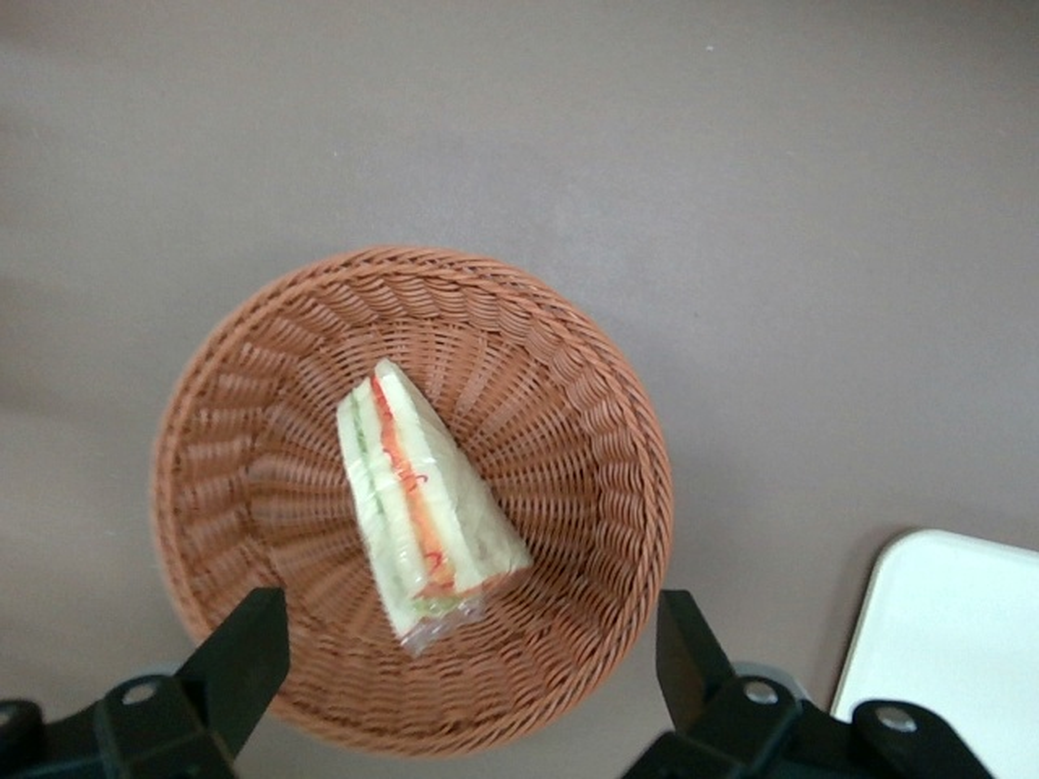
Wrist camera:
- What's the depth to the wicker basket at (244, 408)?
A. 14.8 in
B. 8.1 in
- A
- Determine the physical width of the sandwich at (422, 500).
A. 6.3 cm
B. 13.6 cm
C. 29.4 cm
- A
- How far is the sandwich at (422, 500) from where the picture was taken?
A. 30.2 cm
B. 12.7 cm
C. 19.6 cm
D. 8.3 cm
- A
